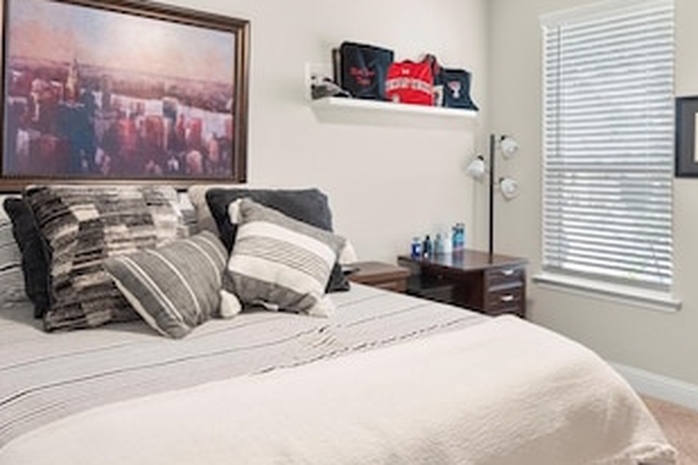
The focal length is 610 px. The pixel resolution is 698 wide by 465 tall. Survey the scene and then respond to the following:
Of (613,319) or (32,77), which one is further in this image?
(613,319)

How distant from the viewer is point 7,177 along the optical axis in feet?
8.54

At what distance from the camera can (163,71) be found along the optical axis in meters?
2.93

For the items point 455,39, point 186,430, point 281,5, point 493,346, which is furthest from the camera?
point 455,39

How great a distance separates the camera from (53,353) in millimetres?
1770

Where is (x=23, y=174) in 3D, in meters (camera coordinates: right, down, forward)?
(-1.35, -0.26, 2.64)

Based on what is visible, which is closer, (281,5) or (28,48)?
(28,48)

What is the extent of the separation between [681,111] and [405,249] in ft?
5.95

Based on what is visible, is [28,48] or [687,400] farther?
[687,400]

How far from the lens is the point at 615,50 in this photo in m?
3.50

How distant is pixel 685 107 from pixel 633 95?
0.34 metres

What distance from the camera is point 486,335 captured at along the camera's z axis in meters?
1.75

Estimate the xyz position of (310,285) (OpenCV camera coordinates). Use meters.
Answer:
(-0.14, 0.19, 2.35)

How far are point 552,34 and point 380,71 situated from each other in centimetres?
127

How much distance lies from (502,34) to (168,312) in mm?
3202

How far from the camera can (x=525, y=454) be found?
141cm

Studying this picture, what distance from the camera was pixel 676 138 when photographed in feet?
10.6

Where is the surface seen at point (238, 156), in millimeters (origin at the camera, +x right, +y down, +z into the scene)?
(-563, -407, 3177)

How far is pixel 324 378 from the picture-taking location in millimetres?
1440

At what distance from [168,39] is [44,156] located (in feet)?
2.57

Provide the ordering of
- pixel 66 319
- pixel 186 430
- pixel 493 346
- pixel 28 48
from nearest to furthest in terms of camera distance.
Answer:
pixel 186 430
pixel 493 346
pixel 66 319
pixel 28 48

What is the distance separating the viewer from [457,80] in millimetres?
3883

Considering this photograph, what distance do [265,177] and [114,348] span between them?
64.0 inches
